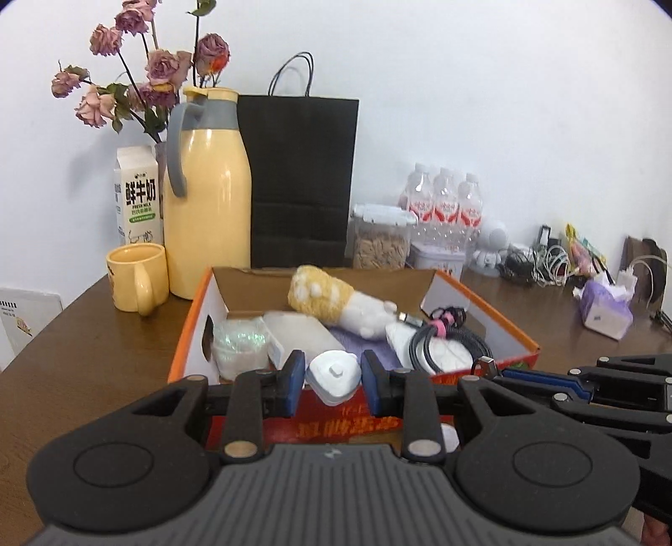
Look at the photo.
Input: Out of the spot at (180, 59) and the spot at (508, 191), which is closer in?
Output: The spot at (180, 59)
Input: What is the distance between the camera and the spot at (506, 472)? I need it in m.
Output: 0.045 meters
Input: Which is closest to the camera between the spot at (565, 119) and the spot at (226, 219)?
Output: The spot at (226, 219)
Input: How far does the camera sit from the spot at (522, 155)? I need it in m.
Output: 0.644 meters
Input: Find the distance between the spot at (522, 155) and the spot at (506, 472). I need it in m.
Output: 0.825 meters
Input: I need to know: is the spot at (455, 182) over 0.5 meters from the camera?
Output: Yes
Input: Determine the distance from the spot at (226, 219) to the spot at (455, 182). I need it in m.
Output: 0.505 meters
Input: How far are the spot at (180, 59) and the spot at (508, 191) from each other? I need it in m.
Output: 0.760 meters
